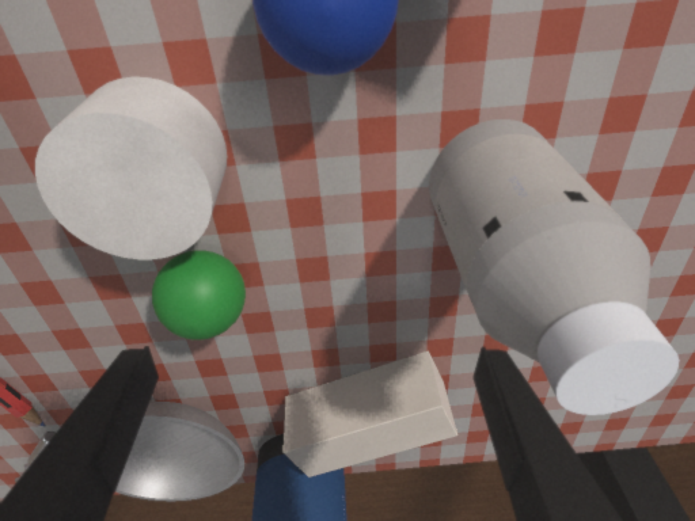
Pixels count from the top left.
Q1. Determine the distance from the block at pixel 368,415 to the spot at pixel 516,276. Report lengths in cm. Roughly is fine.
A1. roughly 15 cm

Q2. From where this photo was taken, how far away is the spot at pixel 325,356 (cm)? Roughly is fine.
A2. roughly 27 cm

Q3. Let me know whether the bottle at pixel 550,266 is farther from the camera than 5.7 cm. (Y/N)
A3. Y

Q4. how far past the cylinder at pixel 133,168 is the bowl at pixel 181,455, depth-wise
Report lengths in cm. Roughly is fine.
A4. roughly 16 cm

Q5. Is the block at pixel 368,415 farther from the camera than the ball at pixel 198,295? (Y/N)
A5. Y

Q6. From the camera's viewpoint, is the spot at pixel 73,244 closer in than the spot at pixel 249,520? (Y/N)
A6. Y

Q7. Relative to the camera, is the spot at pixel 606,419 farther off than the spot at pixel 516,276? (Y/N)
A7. Y

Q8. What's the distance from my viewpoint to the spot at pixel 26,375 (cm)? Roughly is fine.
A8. roughly 26 cm

